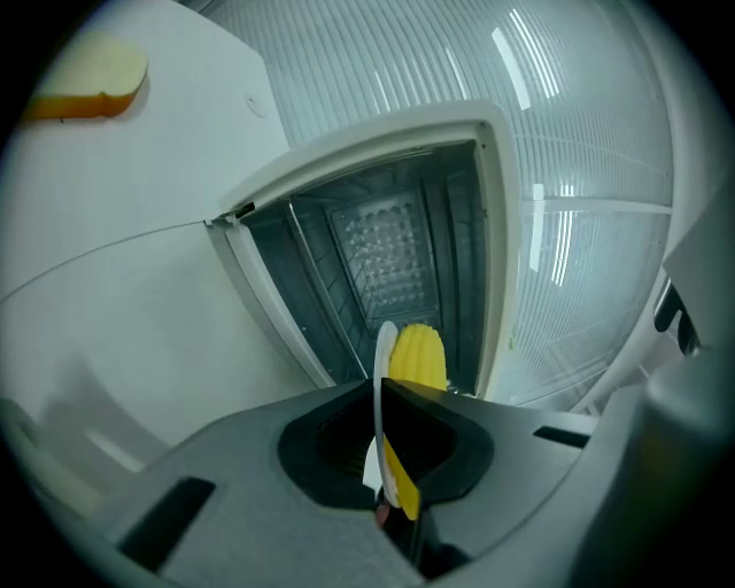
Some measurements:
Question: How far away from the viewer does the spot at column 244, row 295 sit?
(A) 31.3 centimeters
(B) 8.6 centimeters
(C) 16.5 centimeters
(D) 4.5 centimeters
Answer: C

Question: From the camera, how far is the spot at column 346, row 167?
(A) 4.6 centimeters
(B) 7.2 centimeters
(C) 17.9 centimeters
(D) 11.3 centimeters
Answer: D

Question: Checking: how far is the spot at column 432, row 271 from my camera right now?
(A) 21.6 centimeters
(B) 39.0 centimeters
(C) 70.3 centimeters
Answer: B

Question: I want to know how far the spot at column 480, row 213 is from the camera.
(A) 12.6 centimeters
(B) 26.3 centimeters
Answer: A

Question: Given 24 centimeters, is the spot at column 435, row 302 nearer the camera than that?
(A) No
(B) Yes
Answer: A

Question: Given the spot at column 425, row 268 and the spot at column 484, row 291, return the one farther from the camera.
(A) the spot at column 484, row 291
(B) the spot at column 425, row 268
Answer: B

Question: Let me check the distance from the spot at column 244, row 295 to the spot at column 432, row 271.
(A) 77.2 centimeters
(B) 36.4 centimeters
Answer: B

